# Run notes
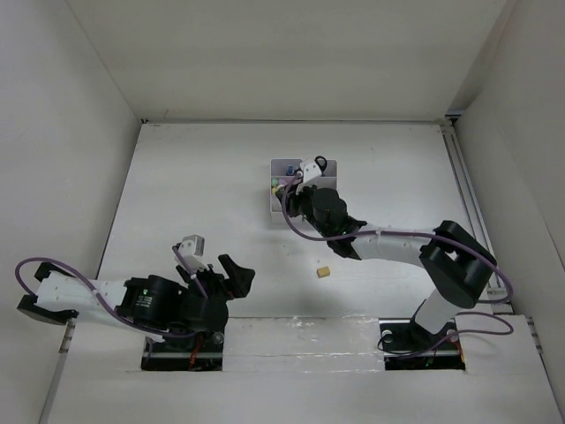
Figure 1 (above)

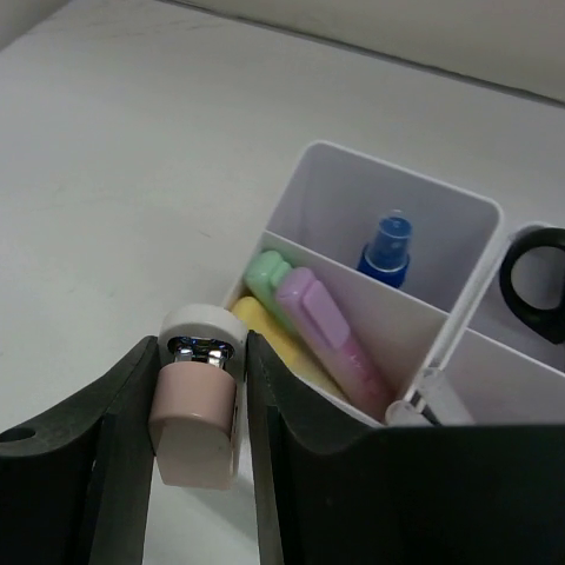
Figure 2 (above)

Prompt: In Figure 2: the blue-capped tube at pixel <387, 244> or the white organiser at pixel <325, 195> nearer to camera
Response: The blue-capped tube

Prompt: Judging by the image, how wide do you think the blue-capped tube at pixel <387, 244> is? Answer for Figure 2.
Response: Approximately 1.8 cm

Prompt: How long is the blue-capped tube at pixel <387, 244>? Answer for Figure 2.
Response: Approximately 3.1 cm

